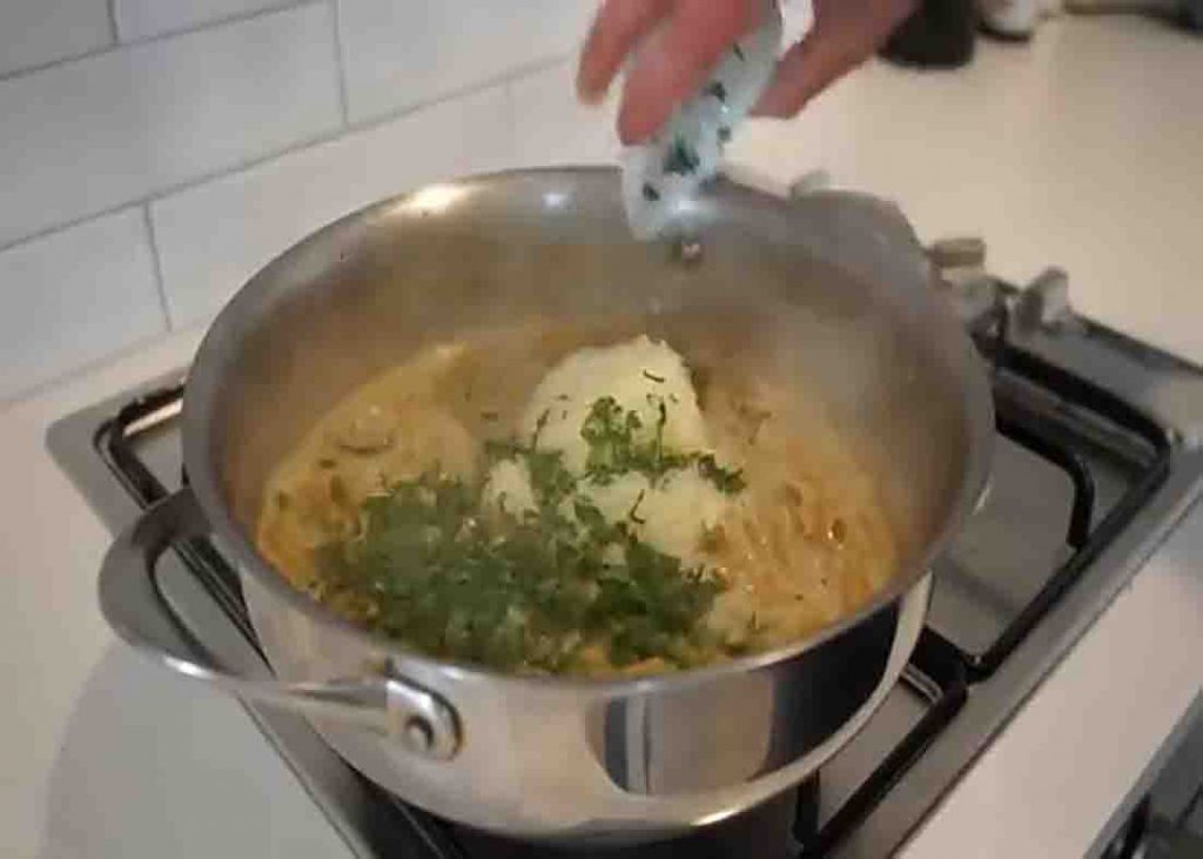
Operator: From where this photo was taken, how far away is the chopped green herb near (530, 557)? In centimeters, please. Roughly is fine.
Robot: The depth is 77 cm.
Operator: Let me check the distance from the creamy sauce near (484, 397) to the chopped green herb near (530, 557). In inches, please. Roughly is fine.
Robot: Best guess: 5 in.
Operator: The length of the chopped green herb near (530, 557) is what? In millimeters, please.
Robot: close to 139 mm
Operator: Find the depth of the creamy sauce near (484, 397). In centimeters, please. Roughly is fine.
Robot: It's about 90 cm away.
